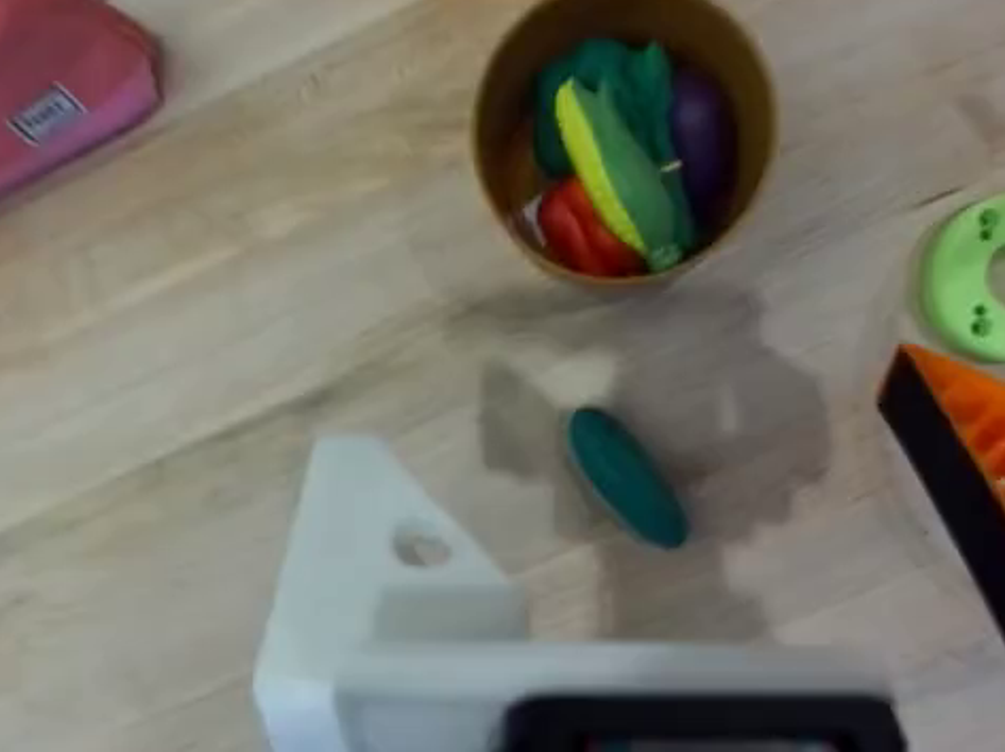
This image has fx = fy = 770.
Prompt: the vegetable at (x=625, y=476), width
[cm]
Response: Close to 3.5 cm.

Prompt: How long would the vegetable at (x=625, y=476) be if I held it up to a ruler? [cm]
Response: Roughly 9.0 cm.

